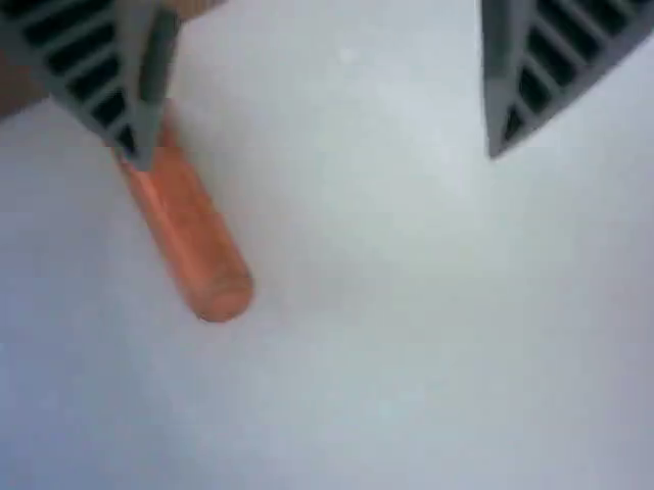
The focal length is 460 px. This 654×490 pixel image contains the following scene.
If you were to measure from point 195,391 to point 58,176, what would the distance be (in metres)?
0.095

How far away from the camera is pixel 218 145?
142mm

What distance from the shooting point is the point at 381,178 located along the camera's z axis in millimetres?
146

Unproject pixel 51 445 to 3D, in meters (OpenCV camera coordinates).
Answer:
(-0.115, 0.090, 0.202)

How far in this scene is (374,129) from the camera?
139 millimetres

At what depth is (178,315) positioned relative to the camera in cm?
17.0

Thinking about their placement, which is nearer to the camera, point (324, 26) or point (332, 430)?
point (324, 26)

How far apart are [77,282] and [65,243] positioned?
0.015m

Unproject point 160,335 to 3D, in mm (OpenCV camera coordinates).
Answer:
(-58, 36, 174)

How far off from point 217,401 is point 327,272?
0.245ft

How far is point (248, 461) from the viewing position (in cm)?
20.3

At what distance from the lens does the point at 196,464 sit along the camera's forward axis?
0.204m

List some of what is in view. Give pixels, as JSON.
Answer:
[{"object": "lone bolt", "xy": [195, 250]}]

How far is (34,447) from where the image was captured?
0.203 m

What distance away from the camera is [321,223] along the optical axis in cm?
15.3

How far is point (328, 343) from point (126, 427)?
0.313 feet

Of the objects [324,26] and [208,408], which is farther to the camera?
[208,408]
